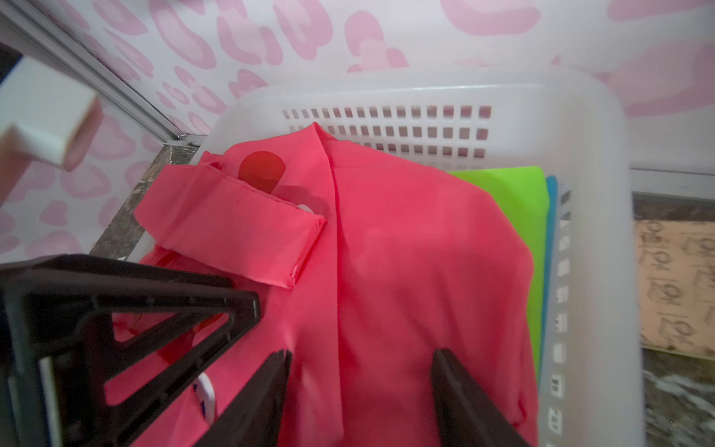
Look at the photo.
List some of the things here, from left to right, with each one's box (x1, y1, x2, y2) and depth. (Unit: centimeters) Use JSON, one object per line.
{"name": "white plastic basket", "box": [193, 67, 644, 447], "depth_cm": 11.8}
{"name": "green folder", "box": [450, 167, 549, 374], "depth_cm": 11.1}

